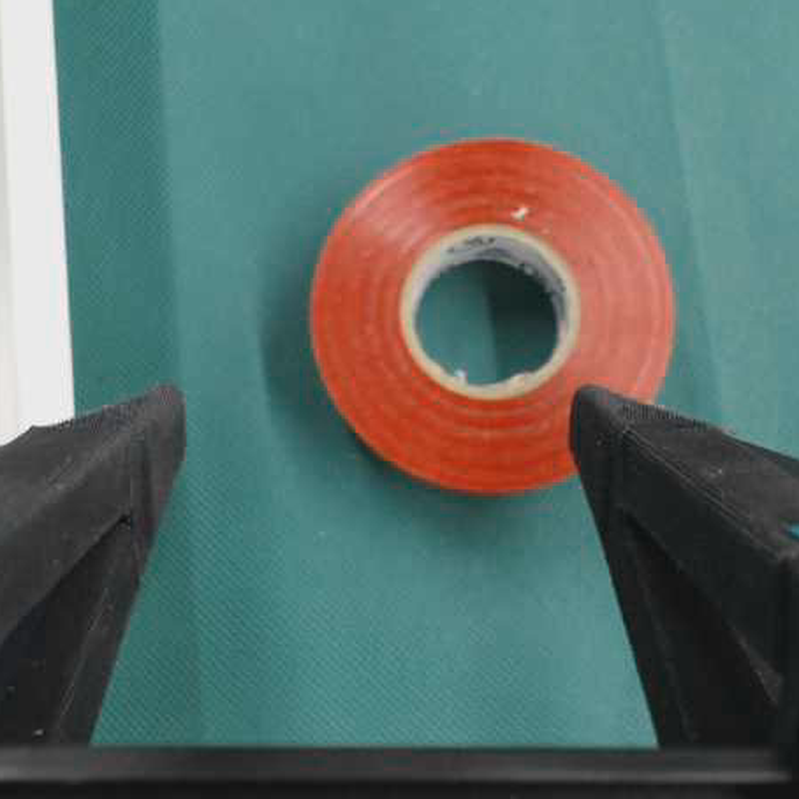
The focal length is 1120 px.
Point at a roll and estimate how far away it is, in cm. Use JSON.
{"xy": [509, 201], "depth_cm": 23.1}
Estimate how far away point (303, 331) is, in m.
0.247
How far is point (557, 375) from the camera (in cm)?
22.5
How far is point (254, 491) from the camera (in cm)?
24.1
